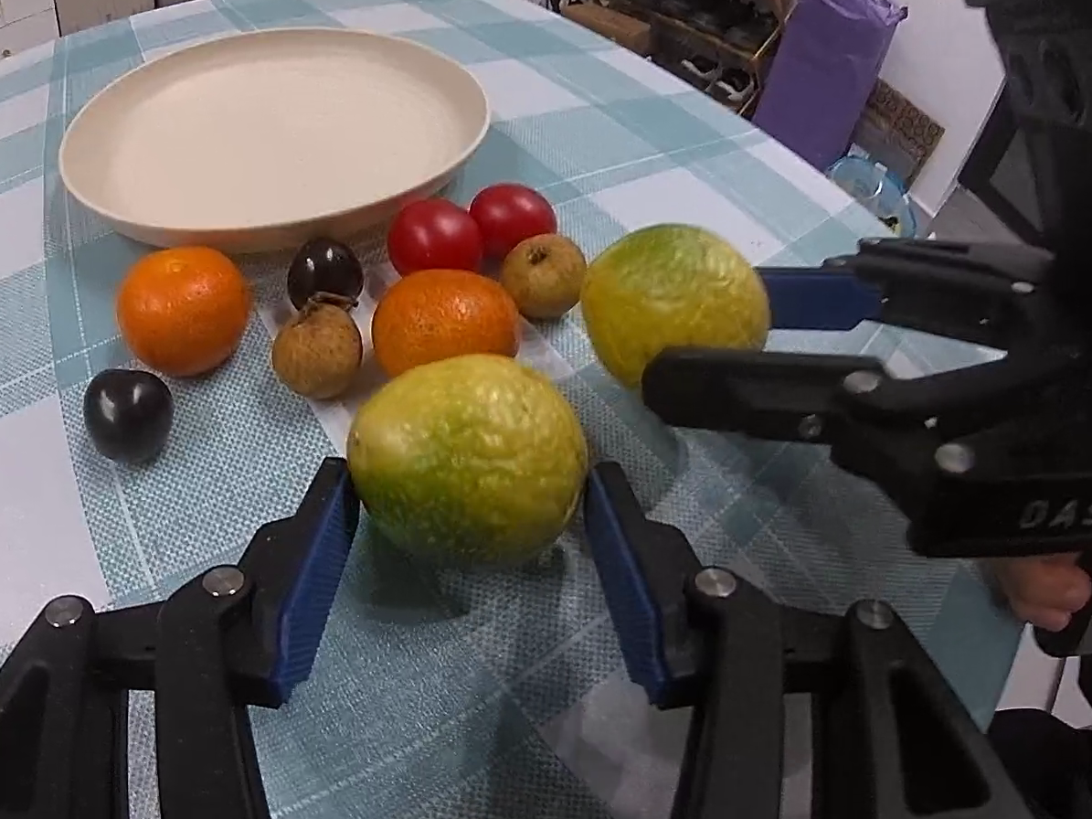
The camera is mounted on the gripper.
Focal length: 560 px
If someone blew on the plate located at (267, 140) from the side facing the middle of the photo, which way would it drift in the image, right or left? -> left
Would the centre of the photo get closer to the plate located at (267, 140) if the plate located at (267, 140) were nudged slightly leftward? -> no
